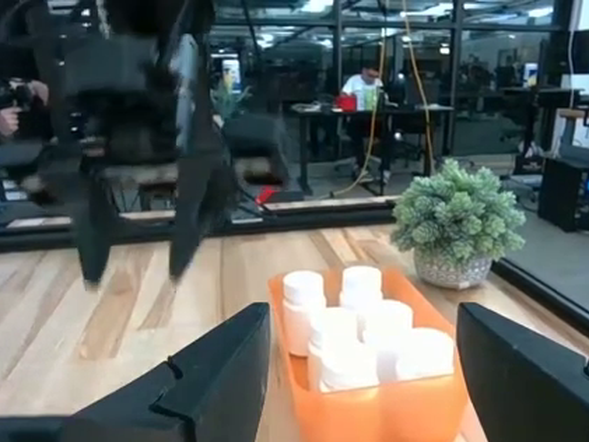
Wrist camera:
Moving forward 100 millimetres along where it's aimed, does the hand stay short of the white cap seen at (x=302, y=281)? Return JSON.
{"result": true}
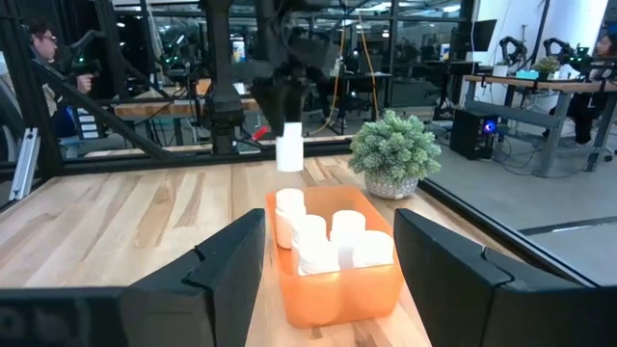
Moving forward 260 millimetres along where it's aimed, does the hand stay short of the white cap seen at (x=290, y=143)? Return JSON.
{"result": true}
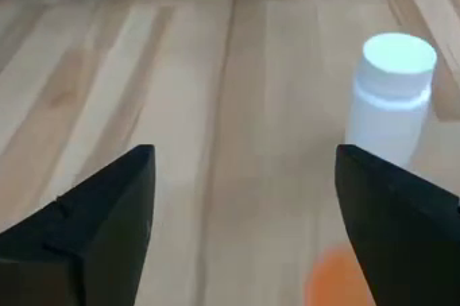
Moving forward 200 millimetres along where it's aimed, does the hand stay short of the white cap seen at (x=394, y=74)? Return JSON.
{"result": false}
